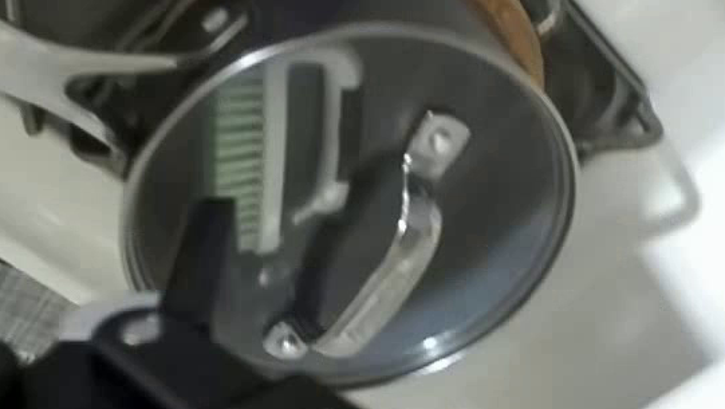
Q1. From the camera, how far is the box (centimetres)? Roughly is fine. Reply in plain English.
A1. I'd need a view that shows the box, and this one doesn't.

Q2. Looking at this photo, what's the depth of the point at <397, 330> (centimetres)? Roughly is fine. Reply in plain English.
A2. That's 39 centimeters.

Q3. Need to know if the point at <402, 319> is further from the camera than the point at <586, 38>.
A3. No

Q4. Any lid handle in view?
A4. Yes

